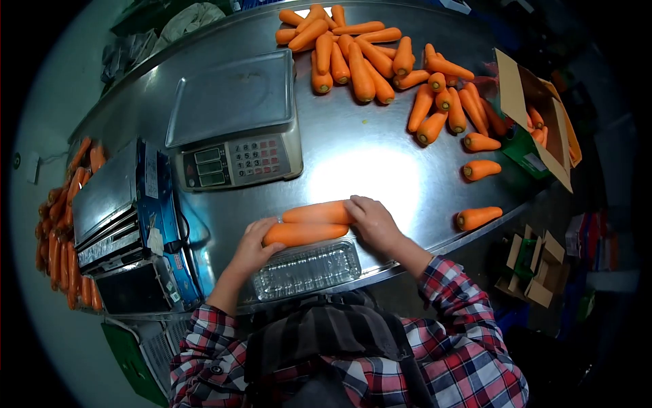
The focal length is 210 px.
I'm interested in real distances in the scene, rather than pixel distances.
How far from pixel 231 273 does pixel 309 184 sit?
27.2 cm

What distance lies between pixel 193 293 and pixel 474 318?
59.5 cm

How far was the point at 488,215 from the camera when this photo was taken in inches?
18.46

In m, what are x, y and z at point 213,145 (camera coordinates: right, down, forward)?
(-0.273, -0.137, 0.420)

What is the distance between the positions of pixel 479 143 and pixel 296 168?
540 millimetres

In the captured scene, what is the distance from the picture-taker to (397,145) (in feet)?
1.712

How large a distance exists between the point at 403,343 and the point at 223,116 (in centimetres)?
53.5

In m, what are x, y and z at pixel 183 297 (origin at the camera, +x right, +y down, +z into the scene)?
(-0.343, 0.218, 0.363)

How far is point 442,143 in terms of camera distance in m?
0.530

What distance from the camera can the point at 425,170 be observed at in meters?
0.516

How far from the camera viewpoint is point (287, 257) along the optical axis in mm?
448

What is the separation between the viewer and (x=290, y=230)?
0.432 metres

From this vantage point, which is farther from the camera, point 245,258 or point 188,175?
point 188,175

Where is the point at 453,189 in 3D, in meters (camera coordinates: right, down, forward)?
(0.352, -0.043, 0.521)

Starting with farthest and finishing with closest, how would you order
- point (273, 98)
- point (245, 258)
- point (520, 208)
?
point (520, 208)
point (273, 98)
point (245, 258)

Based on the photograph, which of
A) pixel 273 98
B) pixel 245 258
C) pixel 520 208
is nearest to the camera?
pixel 245 258

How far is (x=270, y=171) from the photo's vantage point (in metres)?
0.460

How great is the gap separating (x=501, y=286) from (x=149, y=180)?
6.071 ft

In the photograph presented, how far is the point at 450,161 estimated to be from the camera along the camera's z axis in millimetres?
529

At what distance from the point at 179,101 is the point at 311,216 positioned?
17.95 inches

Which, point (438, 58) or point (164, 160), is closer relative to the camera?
point (164, 160)

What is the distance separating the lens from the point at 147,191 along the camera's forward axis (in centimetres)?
34.3

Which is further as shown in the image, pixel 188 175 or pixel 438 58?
pixel 438 58
